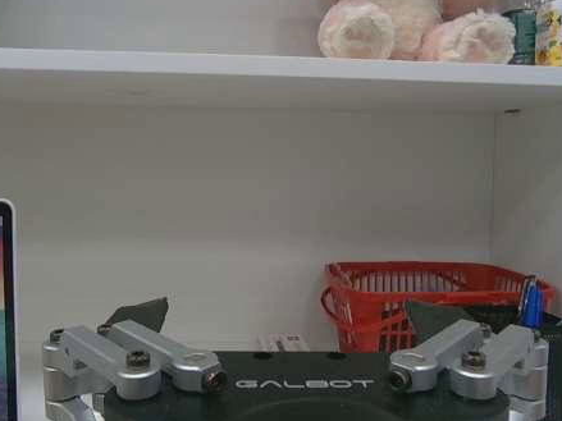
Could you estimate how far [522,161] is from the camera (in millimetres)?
658

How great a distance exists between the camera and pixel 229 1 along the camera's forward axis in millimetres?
668

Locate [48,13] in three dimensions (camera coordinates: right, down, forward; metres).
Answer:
(-0.312, -0.264, 0.647)

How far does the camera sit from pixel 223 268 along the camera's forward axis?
69.7cm

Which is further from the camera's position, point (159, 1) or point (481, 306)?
point (159, 1)

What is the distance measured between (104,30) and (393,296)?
50.2 cm

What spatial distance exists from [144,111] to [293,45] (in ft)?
0.734

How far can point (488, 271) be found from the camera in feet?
2.317

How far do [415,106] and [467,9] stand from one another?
0.415 ft

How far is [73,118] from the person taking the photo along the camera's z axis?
0.662 m

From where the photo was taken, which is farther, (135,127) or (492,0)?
(135,127)

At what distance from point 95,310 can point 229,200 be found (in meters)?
0.239

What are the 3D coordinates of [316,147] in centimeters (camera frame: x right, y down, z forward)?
(4.9, -8.8, 69.8)

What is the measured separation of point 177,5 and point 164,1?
1.8 cm

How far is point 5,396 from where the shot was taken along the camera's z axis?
400 millimetres

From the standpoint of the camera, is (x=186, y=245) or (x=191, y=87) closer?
(x=191, y=87)

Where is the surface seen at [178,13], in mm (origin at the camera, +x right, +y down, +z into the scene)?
(-139, -267, 663)

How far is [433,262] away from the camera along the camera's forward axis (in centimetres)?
71.9

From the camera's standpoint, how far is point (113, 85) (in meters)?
0.504

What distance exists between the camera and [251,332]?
707 millimetres

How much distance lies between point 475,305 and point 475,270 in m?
0.195

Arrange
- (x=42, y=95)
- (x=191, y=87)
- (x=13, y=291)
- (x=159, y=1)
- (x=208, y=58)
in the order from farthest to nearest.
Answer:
(x=159, y=1)
(x=42, y=95)
(x=191, y=87)
(x=208, y=58)
(x=13, y=291)

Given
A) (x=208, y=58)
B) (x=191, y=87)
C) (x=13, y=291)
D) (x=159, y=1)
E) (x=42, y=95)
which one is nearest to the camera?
(x=13, y=291)
